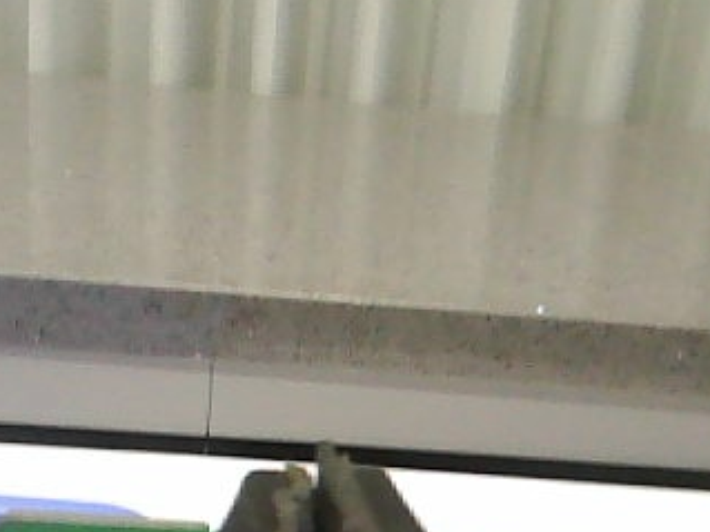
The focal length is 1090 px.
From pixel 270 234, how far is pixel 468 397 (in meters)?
0.15

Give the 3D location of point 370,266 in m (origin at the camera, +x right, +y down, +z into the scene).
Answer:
(0.009, 0.000, 0.613)

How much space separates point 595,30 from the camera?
3.387 ft

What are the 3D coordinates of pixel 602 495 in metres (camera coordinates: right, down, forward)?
(0.127, 0.118, 0.567)

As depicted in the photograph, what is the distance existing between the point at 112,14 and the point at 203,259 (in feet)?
1.78

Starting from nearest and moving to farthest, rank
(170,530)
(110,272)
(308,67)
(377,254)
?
(170,530)
(110,272)
(377,254)
(308,67)

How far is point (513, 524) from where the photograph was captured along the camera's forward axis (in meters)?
0.54

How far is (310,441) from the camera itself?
0.59m

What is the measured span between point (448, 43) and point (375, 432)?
547 millimetres

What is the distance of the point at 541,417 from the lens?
0.60 meters

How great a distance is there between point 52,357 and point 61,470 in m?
0.06

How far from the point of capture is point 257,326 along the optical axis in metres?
0.56

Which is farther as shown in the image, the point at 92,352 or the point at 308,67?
the point at 308,67

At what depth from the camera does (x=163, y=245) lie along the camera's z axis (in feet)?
2.01

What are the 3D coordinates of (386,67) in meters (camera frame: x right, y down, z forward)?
(0.030, -0.190, 1.054)

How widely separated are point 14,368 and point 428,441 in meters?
0.23

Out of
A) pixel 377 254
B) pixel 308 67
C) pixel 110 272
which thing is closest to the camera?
pixel 110 272

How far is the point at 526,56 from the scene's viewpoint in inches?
41.28

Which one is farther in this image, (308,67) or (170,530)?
(308,67)

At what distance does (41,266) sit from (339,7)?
1.839 feet

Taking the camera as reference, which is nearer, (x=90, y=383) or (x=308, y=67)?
(x=90, y=383)

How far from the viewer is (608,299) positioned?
59.5cm

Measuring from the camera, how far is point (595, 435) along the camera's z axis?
0.61m
